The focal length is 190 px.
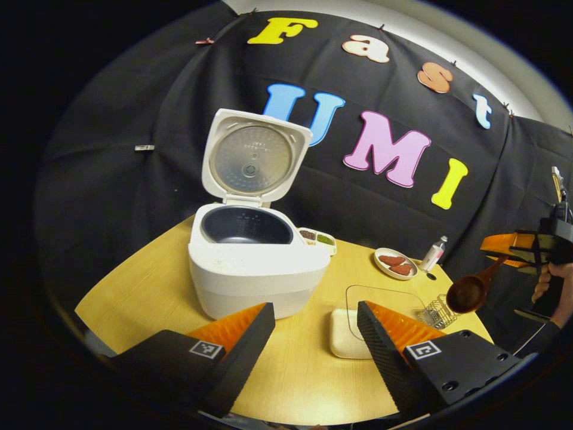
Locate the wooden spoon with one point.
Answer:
[471,289]

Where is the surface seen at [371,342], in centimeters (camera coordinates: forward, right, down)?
(8.9, 5.2, 9.6)

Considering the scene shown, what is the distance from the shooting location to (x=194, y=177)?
0.787 metres

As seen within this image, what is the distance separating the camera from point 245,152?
41.8cm

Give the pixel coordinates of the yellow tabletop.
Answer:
(145, 292)

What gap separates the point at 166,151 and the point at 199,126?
205mm

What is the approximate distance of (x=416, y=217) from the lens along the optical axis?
30.42 inches

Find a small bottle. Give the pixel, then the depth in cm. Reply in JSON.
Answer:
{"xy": [433, 253], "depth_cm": 60.7}

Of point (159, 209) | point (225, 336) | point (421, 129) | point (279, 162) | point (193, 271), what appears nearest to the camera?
point (225, 336)

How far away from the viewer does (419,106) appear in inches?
22.67

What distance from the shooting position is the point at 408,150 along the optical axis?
0.669 metres

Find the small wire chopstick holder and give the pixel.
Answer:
(435, 310)

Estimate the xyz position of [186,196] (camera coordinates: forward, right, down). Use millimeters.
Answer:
(812, -476, -97)

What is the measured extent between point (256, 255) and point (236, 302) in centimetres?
8.9

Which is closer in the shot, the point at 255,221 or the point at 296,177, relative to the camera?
the point at 255,221

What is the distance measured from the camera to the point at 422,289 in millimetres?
525

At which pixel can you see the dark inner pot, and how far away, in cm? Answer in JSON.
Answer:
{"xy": [246, 226], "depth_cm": 50.4}

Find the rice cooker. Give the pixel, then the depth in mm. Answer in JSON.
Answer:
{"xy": [256, 269], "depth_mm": 238}

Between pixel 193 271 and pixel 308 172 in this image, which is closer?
pixel 193 271

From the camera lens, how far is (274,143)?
420 millimetres

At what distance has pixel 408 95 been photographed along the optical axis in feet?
1.855

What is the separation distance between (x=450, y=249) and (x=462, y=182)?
0.463 metres

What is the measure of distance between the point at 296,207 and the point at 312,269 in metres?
0.568
